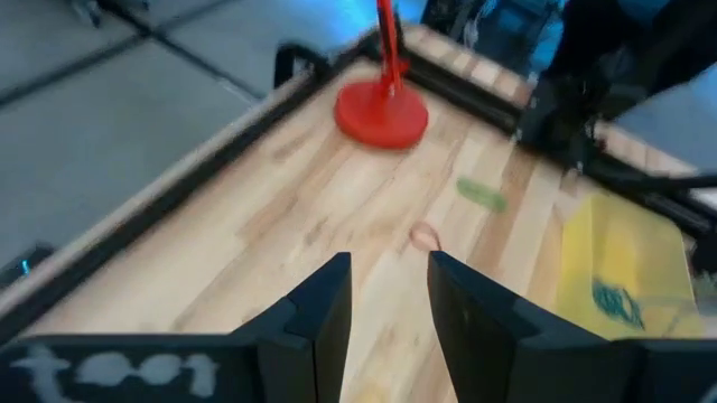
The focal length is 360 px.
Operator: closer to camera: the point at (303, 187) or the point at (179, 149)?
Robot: point at (303, 187)
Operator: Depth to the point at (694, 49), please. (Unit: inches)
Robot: 16.9
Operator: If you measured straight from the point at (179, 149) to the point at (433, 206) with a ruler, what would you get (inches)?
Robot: 52.5
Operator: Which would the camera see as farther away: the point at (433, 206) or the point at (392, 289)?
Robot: point at (433, 206)
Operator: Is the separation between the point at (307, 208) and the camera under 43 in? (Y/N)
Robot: Y
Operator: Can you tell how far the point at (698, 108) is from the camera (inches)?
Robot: 100.7
